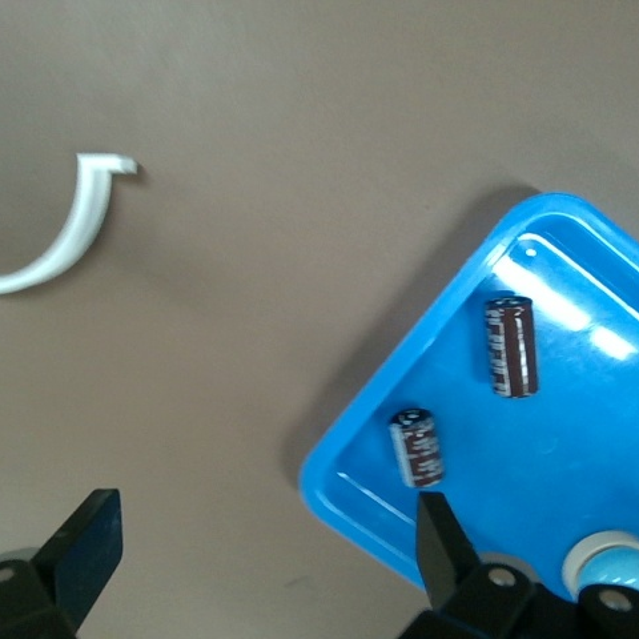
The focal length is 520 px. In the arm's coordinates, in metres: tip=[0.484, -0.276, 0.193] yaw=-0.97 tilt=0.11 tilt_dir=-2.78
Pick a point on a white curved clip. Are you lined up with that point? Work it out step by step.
White curved clip: pixel (97, 167)
Going straight down, the gripper lands at: (293, 358)
Gap right in the picture: about -0.115 m
Gap up in the picture: about 0.129 m
Picture right, in the arm's axes = (cos(yaw), sin(yaw)) = (cos(-0.97), sin(-0.97)) = (0.565, -0.825)
Picture up, in the arm's axes = (-sin(yaw), cos(yaw)) = (0.825, 0.565)
Move = gap right * picture right + gap up * picture up = -0.115 * (0.565, -0.825) + 0.129 * (0.825, 0.565) = (0.041, 0.168) m
New position = tip + move = (0.484, -0.276) + (0.041, 0.168) = (0.525, -0.108) m
Distance to move = sqrt(0.041^2 + 0.168^2) = 0.173 m
Lined up (within 0.02 m)? 0.173 >= 0.02, so no
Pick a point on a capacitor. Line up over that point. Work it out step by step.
Capacitor: pixel (514, 376)
Going straight down, the gripper lands at: (293, 358)
Gap right in the picture: about 0.141 m
Gap up in the picture: about -0.005 m
Picture right, in the arm's axes = (cos(yaw), sin(yaw)) = (cos(-0.97), sin(-0.97)) = (0.565, -0.825)
Picture up, in the arm's axes = (-sin(yaw), cos(yaw)) = (0.825, 0.565)
Move = gap right * picture right + gap up * picture up = 0.141 * (0.565, -0.825) + (-0.005) * (0.825, 0.565) = (0.076, -0.119) m
New position = tip + move = (0.484, -0.276) + (0.076, -0.119) = (0.560, -0.395) m
Distance to move = sqrt(0.076^2 + (-0.119)^2) = 0.141 m
Lined up already (within 0.02 m)? 0.141 >= 0.02, so no
